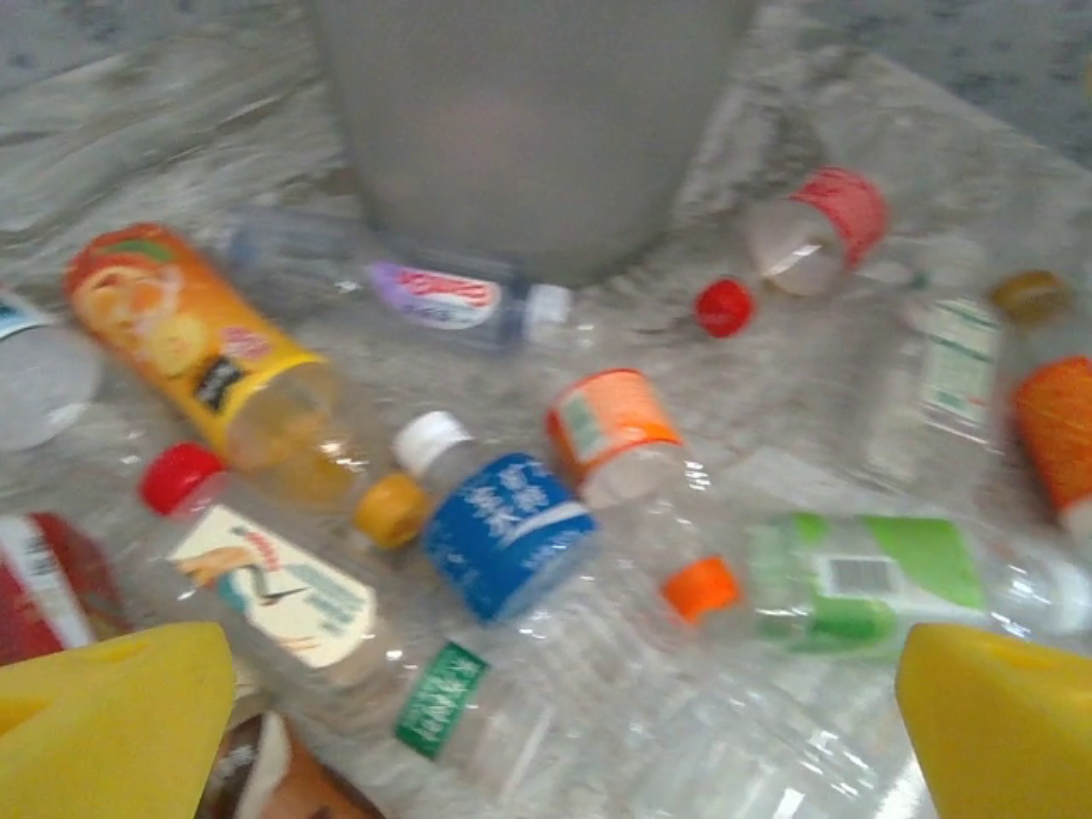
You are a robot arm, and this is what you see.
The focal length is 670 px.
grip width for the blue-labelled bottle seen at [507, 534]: 0.060m
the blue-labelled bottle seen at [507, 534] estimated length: 0.150m
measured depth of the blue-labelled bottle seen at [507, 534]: 0.254m
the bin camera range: 0.288m
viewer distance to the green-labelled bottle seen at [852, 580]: 0.264m
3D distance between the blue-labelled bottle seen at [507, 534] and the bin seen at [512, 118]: 0.177m
